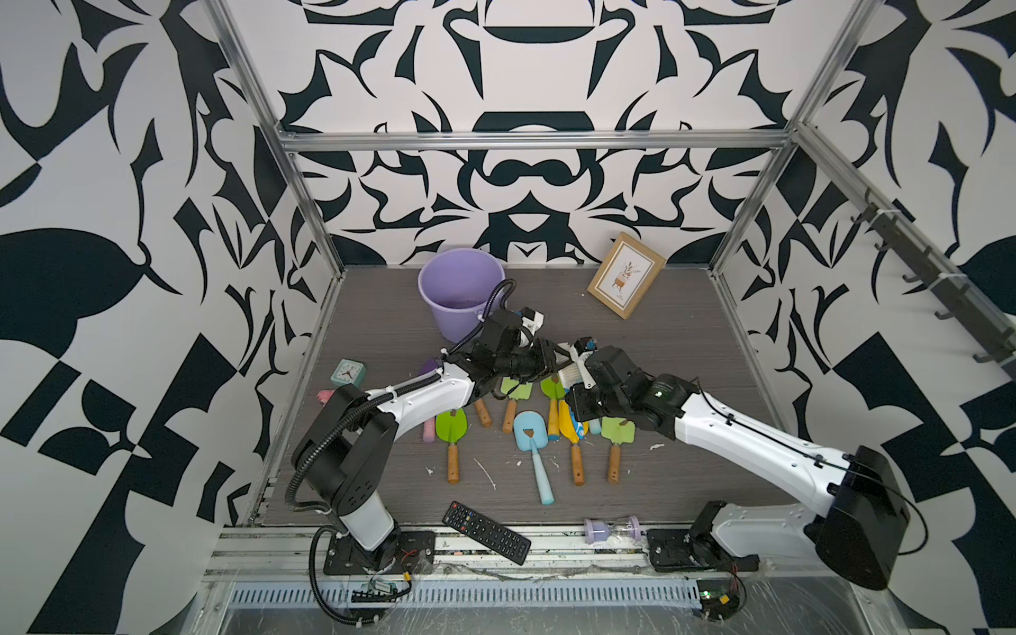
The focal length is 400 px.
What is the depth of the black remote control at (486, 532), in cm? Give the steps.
Actual size ≈ 17.5 cm
Opposite edges: (446, 510), (527, 554)
Size in the image = √((527 - 446)² + (554 - 510)²) = 92 px
Distance from the camera = focal length · actual size / size in the image = 400 · 17.5 / 92 = 76.1 cm
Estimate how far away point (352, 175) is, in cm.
102.6
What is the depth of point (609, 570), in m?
0.741
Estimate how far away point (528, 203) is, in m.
1.114
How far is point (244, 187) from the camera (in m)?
0.851
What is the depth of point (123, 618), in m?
0.574
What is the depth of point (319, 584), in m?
0.713
